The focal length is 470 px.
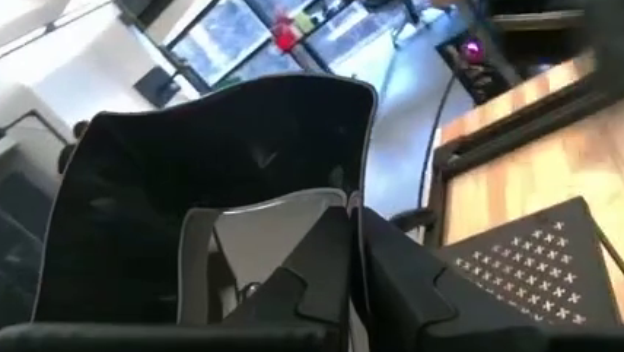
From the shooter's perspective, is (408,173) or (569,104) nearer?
(569,104)

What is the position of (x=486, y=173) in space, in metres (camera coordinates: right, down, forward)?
(0.265, -0.005, 0.722)

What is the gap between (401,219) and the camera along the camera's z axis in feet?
2.30

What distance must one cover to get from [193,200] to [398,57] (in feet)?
15.90

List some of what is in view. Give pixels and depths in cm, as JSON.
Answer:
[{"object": "square plate", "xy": [220, 206], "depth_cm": 15.3}]

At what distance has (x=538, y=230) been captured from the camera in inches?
13.62

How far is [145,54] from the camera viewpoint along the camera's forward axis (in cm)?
493.5

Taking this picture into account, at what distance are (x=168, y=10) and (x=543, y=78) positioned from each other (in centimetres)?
484.8

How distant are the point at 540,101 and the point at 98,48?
15.667ft

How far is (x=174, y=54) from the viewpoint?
5123 mm

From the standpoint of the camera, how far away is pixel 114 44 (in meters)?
4.77

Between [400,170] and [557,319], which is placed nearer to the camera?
[557,319]

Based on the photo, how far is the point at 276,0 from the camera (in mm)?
4714

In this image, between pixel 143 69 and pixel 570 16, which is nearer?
pixel 570 16

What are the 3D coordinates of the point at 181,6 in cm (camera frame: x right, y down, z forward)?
(-139.0, -180.1, 490.8)

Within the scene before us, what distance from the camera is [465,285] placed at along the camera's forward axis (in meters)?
0.07

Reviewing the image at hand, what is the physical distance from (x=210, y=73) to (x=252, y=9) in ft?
2.83

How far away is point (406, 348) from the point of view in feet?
0.22
